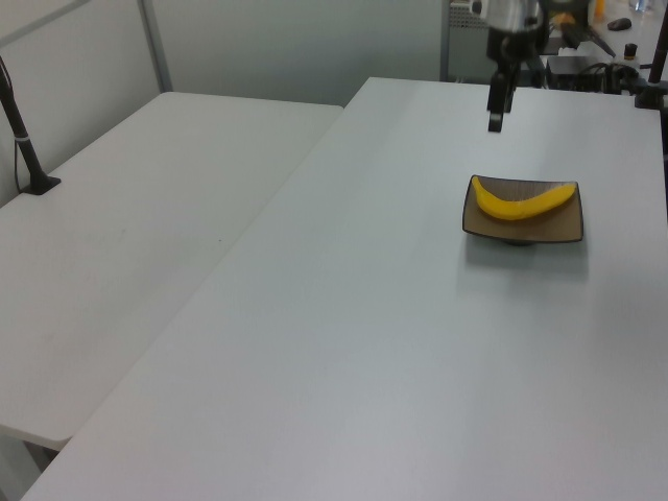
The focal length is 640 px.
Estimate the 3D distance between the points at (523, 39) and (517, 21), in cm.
3.4
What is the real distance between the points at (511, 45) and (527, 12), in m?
0.055
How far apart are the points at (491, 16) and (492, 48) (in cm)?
5.1
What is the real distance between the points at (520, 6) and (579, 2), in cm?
12.6
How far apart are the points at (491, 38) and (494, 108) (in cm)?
11.2
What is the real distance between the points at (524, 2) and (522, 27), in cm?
3.8
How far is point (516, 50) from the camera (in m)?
1.017
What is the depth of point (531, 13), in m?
0.979
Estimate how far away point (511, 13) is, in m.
0.979
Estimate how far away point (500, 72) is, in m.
1.042
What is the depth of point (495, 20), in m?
1.002
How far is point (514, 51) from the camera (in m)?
1.017
